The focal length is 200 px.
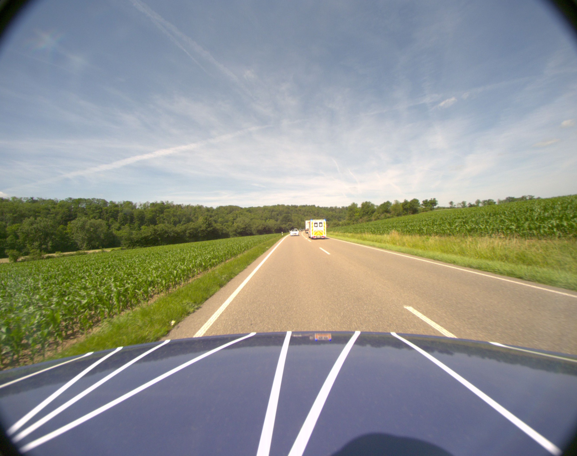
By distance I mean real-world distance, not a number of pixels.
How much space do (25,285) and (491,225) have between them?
88.0ft

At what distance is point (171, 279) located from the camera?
26.7ft

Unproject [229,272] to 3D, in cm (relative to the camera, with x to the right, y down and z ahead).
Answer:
(-218, 152, 731)

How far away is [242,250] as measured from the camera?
19212 millimetres

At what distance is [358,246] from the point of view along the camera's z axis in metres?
17.4

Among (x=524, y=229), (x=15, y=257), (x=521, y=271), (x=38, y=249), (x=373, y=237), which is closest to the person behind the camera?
(x=521, y=271)

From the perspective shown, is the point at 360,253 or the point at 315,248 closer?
the point at 360,253

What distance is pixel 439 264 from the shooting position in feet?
27.6

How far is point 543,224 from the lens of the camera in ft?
34.4

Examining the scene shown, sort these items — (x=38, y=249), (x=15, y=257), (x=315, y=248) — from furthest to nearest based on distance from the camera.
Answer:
1. (x=38, y=249)
2. (x=15, y=257)
3. (x=315, y=248)

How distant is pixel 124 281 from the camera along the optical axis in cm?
870

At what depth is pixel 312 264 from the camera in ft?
30.4

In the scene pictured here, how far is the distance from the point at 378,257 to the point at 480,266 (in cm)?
426

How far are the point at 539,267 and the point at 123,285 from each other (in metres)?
15.0

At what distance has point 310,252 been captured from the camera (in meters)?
13.7

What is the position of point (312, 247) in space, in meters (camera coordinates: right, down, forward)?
(1.87, 1.45, 16.63)

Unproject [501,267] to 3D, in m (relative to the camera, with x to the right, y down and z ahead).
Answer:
(6.92, 1.20, 6.63)

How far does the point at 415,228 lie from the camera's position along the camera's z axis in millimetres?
19787

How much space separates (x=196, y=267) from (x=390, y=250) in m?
11.8

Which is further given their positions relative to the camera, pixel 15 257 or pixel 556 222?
pixel 15 257

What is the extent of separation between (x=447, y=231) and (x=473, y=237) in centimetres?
273

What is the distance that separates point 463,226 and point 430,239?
2.72 meters

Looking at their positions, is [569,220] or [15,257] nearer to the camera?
[569,220]
